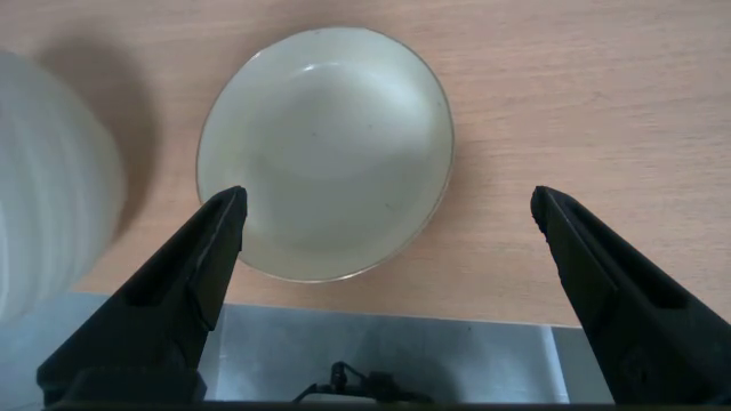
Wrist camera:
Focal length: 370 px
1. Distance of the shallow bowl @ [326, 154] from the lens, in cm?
It's roughly 24.4 cm from the lens.
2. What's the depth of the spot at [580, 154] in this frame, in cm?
20.9 cm, roughly.
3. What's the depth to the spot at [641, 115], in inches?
It's 8.2 in away.
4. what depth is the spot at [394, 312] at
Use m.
Somewhere near 0.207 m.
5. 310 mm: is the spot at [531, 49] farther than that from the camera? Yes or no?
no
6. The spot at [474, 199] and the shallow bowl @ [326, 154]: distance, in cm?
About 9.8 cm, straight-line.
